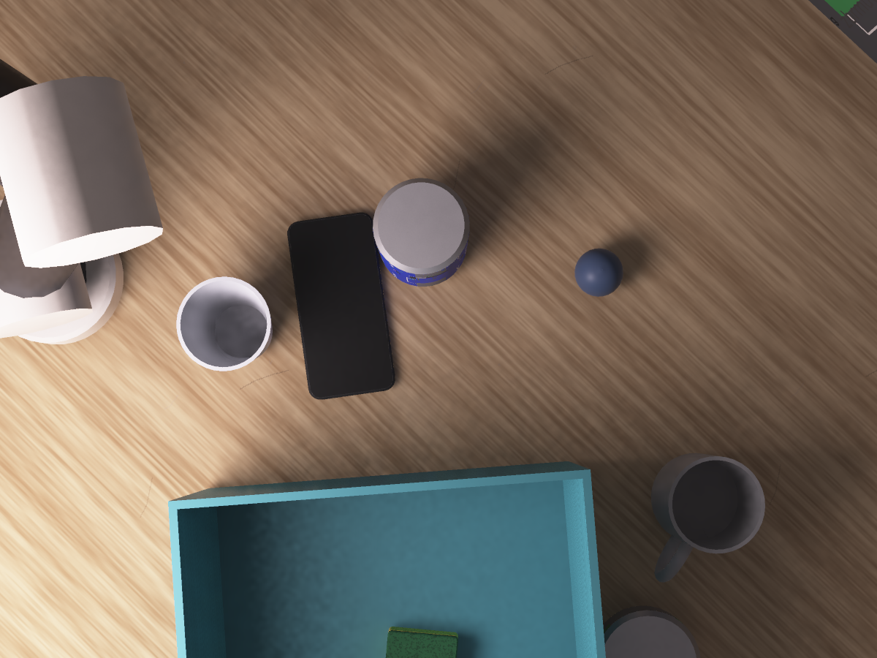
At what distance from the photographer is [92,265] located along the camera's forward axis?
111.4 cm

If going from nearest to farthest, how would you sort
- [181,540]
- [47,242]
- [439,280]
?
1. [47,242]
2. [181,540]
3. [439,280]

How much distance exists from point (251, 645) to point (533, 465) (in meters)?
0.277

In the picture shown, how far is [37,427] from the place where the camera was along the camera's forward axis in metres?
1.141

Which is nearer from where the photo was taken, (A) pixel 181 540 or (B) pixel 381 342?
(A) pixel 181 540

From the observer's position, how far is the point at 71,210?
768 millimetres

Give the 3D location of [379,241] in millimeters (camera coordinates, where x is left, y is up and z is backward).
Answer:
(45, 66, -1040)

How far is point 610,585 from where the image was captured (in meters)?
1.132

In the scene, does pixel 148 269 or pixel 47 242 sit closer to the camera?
pixel 47 242

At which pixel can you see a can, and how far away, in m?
(422, 231), 1.040 m

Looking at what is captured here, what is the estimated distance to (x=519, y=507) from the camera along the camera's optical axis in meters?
1.133

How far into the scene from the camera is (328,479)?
3.688ft

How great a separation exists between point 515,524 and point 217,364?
0.919 feet

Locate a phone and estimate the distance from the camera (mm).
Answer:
(340, 306), 1139 mm

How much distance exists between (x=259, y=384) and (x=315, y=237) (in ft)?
0.431

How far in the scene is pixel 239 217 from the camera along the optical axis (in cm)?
115.2

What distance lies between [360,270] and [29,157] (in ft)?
1.335

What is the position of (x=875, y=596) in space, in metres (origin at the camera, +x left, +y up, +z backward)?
(-0.361, -0.222, -1.131)

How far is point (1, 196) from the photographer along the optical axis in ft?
3.783
